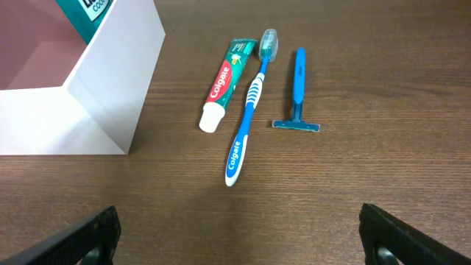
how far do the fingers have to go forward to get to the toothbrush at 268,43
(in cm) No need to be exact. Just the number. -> 22
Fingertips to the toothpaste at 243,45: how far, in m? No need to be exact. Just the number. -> 0.24
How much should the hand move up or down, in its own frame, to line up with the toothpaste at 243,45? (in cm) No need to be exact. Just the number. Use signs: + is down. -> -5
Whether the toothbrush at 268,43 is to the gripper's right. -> yes
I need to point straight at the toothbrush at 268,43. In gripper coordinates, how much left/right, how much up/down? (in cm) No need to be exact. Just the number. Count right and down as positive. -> (4, -5)
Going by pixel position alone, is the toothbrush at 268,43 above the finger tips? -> yes
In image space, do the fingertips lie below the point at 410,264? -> no
